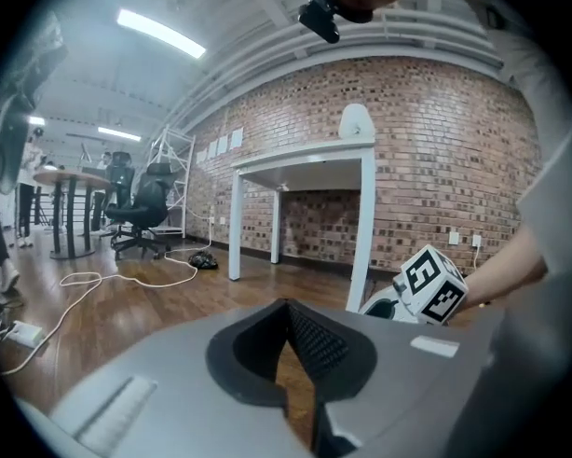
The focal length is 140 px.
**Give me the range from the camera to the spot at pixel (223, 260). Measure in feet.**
Approximately 4.1 ft.

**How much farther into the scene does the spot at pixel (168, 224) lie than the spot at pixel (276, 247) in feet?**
Approximately 4.2 ft.

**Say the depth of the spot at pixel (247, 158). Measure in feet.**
Approximately 5.0 ft.

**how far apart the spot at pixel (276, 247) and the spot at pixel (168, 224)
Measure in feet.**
Approximately 9.3 ft.

